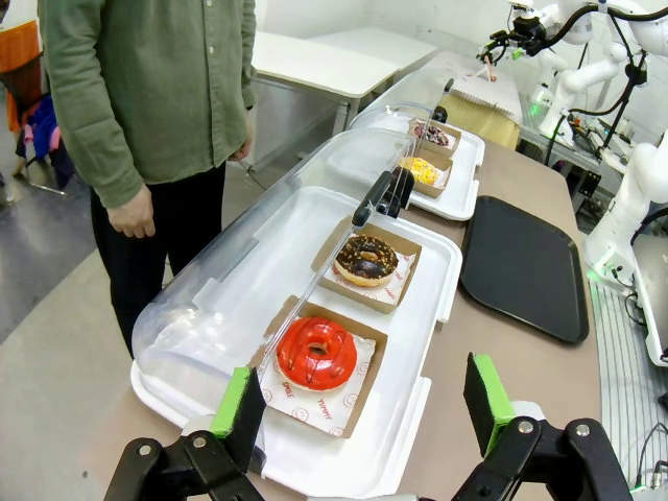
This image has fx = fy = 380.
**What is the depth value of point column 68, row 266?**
1.42 meters

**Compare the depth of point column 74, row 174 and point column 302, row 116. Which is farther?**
point column 302, row 116

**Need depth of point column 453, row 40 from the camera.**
2.47 meters

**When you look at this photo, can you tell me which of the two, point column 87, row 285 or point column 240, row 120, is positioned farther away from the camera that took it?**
point column 87, row 285

